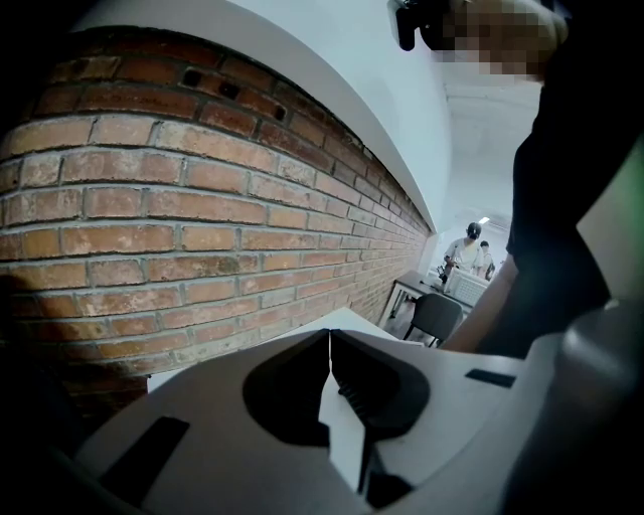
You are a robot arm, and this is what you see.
[INFO] estimated depth of the brick wall at (200, 201): 0.226 metres
[INFO] estimated depth of the surface at (261, 247): 0.350 metres
[INFO] the surface at (265, 301) range from camera: 0.406 metres
[INFO] the brick wall at (200, 201)–the surface at (208, 324) distance: 0.281 metres
[INFO] farther one between the surface at (208, 324) and the surface at (441, 160): the surface at (441, 160)
[INFO] the surface at (260, 297) camera depth: 0.390 metres
